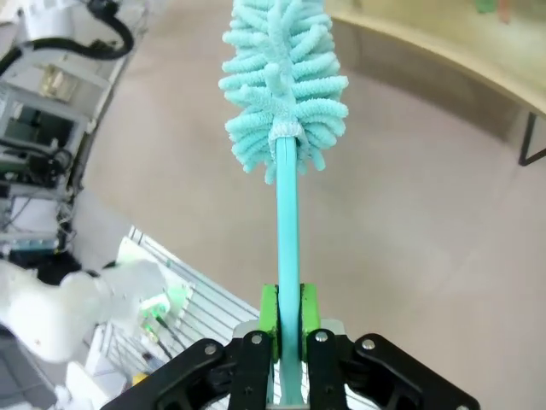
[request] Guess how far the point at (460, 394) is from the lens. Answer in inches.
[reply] It's 2.7in away.
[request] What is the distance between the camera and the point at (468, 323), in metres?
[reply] That's 0.376m.
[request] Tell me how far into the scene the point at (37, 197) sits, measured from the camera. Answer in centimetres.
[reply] About 166.7cm.
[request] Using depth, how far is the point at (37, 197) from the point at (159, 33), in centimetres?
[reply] Approximately 174.5cm.
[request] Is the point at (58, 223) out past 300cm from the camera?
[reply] No
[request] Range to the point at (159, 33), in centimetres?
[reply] Looks like 58.5cm.
